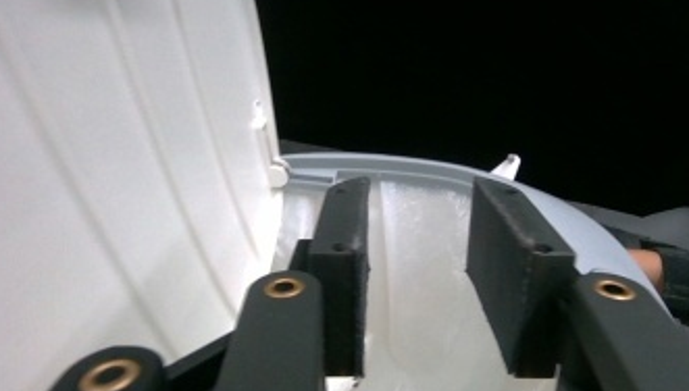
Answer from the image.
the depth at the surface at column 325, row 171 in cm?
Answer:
23.1cm
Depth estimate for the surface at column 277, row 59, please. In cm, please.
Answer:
137.6cm
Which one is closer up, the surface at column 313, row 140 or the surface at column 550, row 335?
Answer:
the surface at column 550, row 335
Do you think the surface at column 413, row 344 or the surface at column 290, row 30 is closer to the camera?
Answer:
the surface at column 413, row 344
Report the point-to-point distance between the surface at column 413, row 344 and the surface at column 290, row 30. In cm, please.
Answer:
120.7cm
